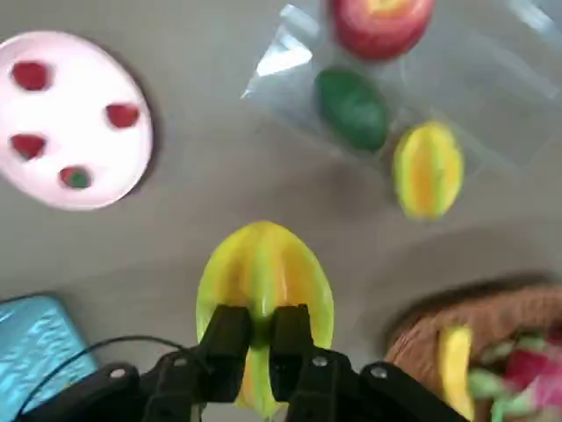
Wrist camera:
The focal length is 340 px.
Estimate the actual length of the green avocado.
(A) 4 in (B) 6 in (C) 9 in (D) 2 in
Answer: (A) 4 in
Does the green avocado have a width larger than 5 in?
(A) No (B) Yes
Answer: (A) No
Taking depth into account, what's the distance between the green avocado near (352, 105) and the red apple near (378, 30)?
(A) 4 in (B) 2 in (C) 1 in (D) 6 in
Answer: (A) 4 in
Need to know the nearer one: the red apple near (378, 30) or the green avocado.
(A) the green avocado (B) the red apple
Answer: (B) the red apple
